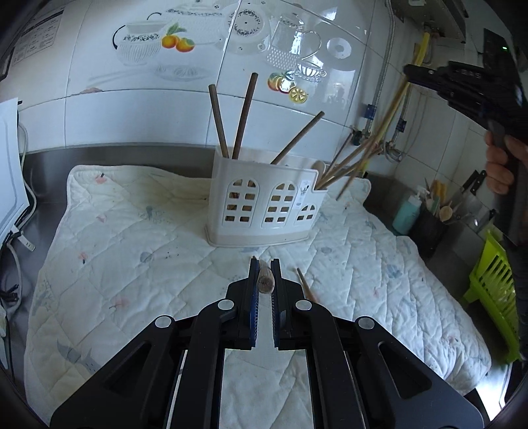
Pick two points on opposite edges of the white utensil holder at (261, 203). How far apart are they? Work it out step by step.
Actual size ≈ 15.6 cm
Edge pixels: (261, 245), (273, 152)
Size in the image = √((273 - 261)² + (245 - 152)²) = 94 px
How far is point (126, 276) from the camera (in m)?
0.210
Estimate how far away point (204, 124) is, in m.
0.361
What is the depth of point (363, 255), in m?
0.380
